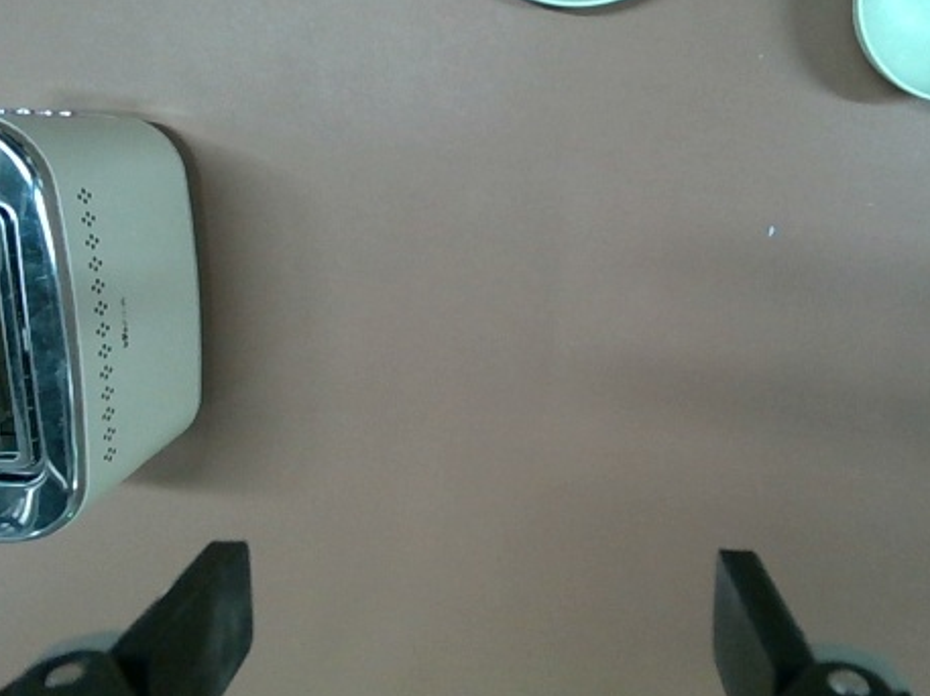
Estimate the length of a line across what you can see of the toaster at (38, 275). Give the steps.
True span ≈ 25.3 cm
Endpoints: (38, 110), (38, 536)
Span in pixels = 536 - 110 = 426 px
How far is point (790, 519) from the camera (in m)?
0.623
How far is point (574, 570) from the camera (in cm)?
64.0
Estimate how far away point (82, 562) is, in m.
0.655
